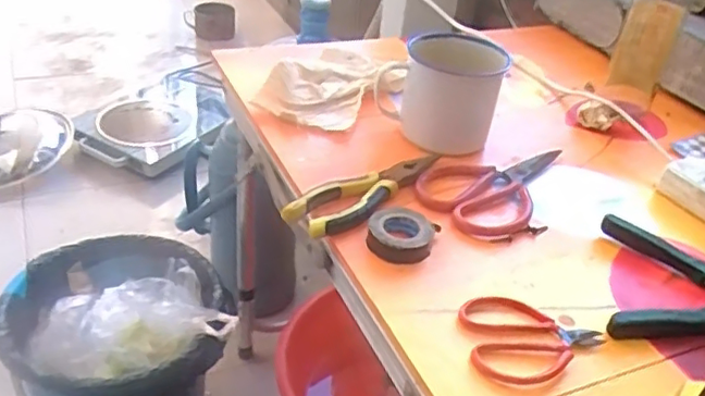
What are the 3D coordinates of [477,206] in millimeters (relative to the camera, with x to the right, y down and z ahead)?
(115, 8, 611)

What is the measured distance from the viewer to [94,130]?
5.141 ft

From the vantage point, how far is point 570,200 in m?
0.63

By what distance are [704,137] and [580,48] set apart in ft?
0.86

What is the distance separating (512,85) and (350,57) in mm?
213

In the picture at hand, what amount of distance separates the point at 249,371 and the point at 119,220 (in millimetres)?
563

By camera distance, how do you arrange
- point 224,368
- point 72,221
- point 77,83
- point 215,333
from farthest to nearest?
1. point 77,83
2. point 72,221
3. point 224,368
4. point 215,333

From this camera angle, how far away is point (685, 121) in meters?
0.80

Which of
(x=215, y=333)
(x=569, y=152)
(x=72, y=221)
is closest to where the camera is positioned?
(x=569, y=152)

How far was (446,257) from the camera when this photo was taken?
21.75 inches

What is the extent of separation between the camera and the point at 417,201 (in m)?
0.61

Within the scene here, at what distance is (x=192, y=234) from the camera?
1.20m

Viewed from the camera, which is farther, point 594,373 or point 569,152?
point 569,152

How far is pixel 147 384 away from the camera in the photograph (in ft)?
2.61

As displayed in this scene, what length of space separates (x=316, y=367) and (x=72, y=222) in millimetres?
700

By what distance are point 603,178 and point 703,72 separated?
24.7 centimetres

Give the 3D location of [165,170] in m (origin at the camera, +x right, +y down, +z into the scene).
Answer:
(-0.412, -0.061, 1.459)

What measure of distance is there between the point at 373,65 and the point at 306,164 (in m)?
0.20

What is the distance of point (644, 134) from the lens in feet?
2.44

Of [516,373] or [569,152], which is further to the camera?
[569,152]

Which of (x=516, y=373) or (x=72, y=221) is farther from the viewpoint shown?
(x=72, y=221)

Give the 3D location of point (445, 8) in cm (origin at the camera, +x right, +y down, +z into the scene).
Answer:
(16.9, -34.5, 120.0)

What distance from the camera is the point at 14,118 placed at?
1.52 meters
